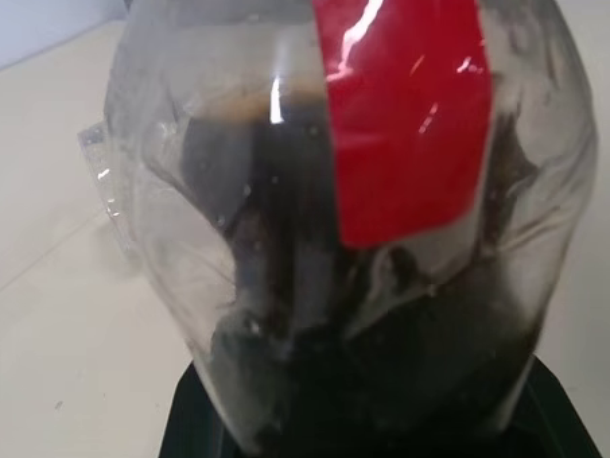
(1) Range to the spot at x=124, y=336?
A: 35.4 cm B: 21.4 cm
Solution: B
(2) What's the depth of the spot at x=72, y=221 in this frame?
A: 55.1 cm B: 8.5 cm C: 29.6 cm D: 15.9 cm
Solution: C
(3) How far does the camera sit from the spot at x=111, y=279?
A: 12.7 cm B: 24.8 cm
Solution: B
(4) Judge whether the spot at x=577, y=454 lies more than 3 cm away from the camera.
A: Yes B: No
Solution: A
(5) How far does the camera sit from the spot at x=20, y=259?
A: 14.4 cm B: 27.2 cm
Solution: B
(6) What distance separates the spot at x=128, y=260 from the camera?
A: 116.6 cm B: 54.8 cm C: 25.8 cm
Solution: C
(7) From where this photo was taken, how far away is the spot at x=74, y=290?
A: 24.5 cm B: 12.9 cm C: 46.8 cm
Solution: A
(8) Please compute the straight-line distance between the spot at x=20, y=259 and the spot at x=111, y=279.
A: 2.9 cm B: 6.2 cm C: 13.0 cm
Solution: B
